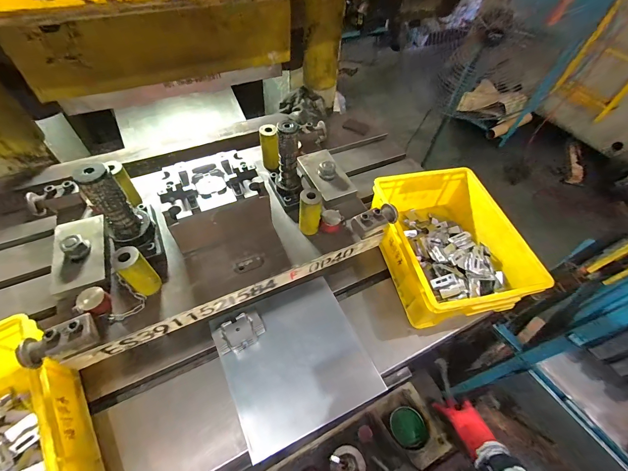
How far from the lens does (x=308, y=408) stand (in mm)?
551

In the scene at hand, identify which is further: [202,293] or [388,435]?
[388,435]

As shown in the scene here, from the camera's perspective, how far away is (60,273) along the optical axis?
493 millimetres

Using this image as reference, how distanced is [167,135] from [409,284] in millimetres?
1037

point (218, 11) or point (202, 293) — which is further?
point (202, 293)

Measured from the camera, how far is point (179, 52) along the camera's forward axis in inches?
10.82

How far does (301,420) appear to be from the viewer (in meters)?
0.539

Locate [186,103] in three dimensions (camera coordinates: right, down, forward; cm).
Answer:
(-49.1, -50.7, 113.3)

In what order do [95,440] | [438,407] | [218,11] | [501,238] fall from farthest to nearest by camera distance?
[501,238] → [438,407] → [95,440] → [218,11]

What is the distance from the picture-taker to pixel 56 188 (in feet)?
1.913

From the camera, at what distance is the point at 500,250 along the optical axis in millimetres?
676

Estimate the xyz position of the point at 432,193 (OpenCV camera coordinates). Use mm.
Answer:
(319, -114, 795)

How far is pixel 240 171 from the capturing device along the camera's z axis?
21.50 inches

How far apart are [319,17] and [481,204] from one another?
601 millimetres

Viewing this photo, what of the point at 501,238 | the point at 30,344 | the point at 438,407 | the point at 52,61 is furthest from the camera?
the point at 501,238

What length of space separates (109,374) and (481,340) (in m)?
1.740

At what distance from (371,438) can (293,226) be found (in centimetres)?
46.7

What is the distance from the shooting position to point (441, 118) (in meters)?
2.009

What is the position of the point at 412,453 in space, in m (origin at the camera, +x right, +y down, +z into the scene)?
(0.198, 0.438, 0.594)

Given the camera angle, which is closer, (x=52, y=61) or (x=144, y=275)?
(x=52, y=61)

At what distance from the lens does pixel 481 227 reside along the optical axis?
727 millimetres

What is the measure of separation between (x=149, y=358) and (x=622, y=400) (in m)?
1.298

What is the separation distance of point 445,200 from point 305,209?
1.608ft
